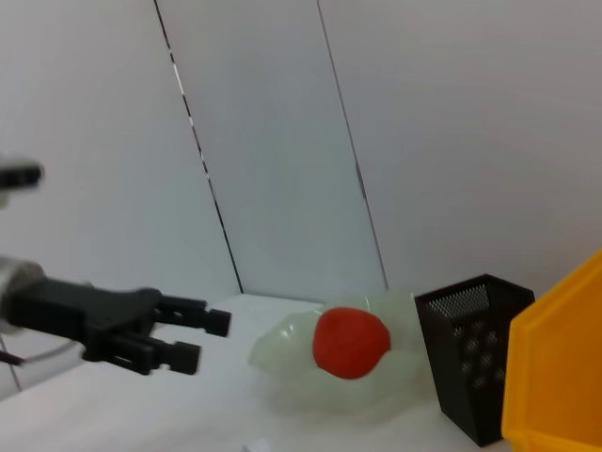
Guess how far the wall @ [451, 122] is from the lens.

The camera is 61 centimeters from the wall @ [451, 122].

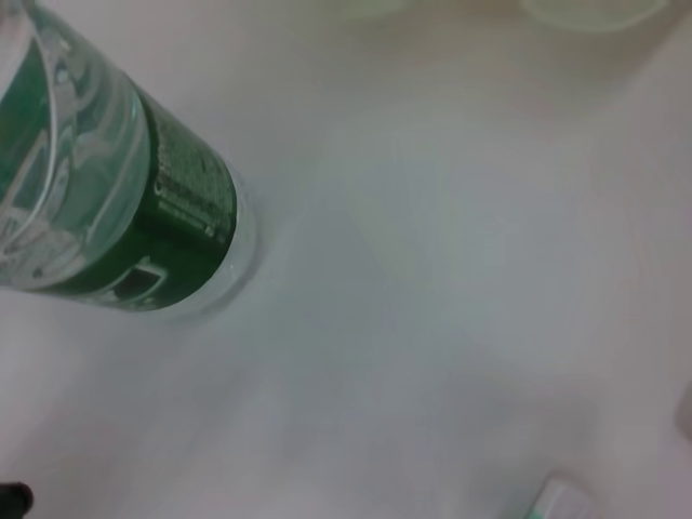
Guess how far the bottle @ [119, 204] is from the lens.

The camera is 14 centimeters from the bottle @ [119, 204].

